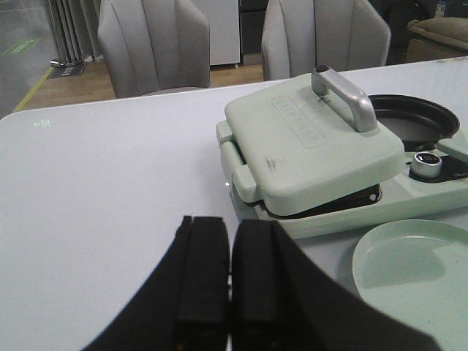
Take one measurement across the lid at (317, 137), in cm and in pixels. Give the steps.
Physical size ≈ 20.1 cm
Edges: (224, 172), (374, 116)
Size in pixels = √((374 - 224)² + (172 - 116)²) = 160 px
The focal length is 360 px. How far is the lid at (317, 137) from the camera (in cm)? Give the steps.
Depth = focal length · physical size / size in pixels = 360 · 20.1 / 160 = 45.2 cm
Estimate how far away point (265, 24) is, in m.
1.295
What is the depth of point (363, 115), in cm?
40.6
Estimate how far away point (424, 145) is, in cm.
49.2
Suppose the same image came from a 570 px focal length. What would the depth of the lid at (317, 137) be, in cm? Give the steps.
Depth = focal length · physical size / size in pixels = 570 · 20.1 / 160 = 71.6 cm
